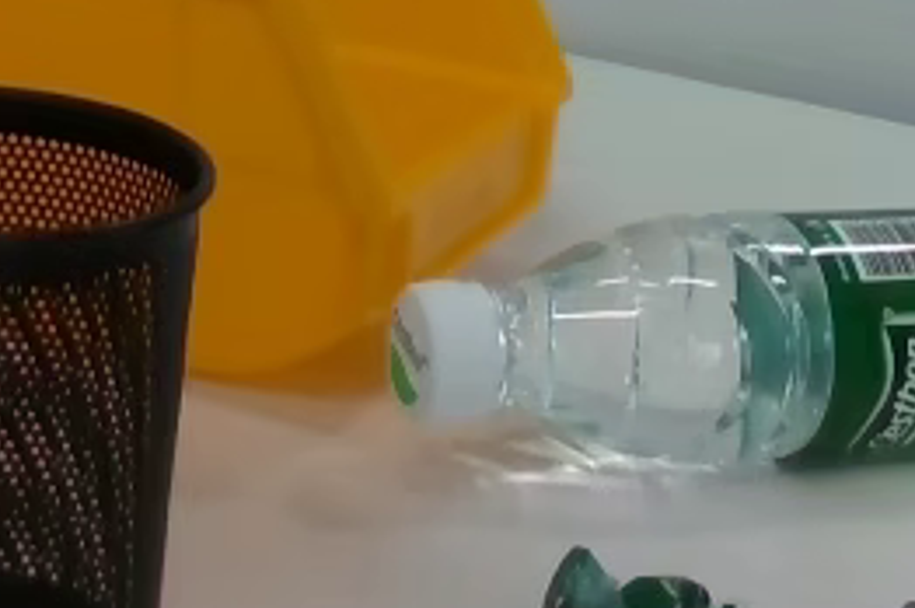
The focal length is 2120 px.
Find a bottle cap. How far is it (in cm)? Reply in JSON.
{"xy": [448, 337], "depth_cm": 47.4}
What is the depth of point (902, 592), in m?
0.469
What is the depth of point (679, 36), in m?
0.905
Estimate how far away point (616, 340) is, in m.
0.483
